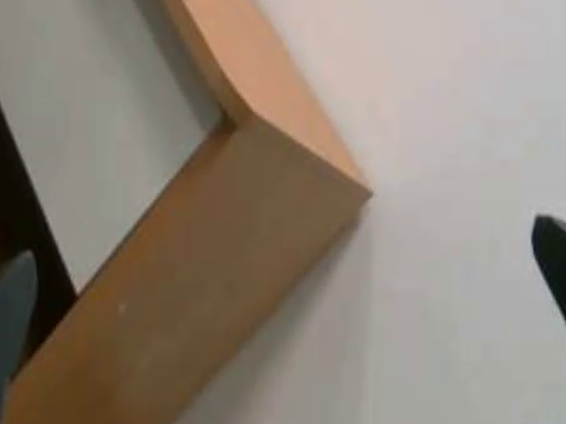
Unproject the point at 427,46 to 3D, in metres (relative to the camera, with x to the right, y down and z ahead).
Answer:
(0.159, -0.139, 0.692)

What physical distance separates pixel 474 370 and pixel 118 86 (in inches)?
16.84

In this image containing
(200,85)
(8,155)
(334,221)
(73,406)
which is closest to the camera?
(200,85)

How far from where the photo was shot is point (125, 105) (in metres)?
0.437

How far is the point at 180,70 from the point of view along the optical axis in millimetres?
418

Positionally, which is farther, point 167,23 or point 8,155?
point 8,155

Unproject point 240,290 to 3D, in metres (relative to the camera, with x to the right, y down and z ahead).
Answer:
(-0.044, 0.060, 0.625)

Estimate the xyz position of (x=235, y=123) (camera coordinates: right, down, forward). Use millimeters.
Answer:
(-32, -44, 402)

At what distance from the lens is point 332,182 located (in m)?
0.591

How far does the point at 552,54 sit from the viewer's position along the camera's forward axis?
25.24 inches

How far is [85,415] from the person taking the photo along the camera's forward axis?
580 mm

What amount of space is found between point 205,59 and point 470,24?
1.285ft

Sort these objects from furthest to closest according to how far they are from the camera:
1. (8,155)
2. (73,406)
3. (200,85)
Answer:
(8,155), (73,406), (200,85)

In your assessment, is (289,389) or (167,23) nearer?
(167,23)

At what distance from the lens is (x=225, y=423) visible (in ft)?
2.510

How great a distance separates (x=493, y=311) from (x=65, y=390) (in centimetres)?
42.5

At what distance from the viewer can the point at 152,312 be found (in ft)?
1.688

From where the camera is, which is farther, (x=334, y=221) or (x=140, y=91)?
(x=334, y=221)

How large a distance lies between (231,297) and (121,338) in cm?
13.6

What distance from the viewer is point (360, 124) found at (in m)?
0.718

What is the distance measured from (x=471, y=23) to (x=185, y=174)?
0.396m

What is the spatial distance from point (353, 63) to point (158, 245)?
1.199ft

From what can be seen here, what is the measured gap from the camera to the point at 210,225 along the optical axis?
47.3 centimetres
